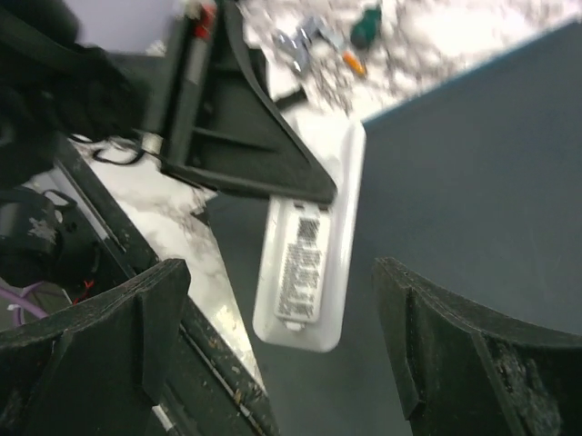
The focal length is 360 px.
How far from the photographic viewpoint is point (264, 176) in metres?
0.190

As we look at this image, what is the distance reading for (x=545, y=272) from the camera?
0.952ft

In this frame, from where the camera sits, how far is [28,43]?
18.0 centimetres

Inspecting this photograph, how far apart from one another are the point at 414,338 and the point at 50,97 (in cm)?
23.9

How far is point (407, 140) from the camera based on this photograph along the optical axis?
36.4 cm

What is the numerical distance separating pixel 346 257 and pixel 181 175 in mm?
99

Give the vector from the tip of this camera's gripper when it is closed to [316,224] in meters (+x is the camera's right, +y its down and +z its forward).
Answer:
(0.019, -0.017, 0.041)

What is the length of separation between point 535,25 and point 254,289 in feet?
1.485

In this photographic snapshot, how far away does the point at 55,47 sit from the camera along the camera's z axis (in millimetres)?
188

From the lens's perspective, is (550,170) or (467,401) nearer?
(467,401)

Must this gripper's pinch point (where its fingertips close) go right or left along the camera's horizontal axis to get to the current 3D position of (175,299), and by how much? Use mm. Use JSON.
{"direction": "left", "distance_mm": 38}

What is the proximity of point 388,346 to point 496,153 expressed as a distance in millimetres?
285

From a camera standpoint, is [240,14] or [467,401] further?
[240,14]

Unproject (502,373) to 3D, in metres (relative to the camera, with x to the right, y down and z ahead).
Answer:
(0.034, 0.025, 0.057)

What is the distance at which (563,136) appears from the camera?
0.326m

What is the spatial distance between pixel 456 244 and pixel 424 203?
0.158 ft

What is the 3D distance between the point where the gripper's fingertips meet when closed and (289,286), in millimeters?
43

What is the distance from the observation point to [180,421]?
360mm

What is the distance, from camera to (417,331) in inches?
3.79

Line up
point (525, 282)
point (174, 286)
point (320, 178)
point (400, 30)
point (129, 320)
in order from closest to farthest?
point (129, 320), point (174, 286), point (320, 178), point (525, 282), point (400, 30)

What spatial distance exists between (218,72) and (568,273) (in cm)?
30.5

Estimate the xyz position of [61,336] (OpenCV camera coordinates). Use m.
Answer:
(-0.047, 0.024, 0.072)

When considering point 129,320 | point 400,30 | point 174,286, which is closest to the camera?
point 129,320

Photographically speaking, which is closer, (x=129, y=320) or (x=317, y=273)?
(x=129, y=320)

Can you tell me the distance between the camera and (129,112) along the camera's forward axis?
210 mm

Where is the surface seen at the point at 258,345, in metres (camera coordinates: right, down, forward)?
(-0.032, 0.115, 0.326)

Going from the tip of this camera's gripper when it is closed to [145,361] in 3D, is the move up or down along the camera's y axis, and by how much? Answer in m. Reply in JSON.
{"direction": "down", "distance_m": 0.023}
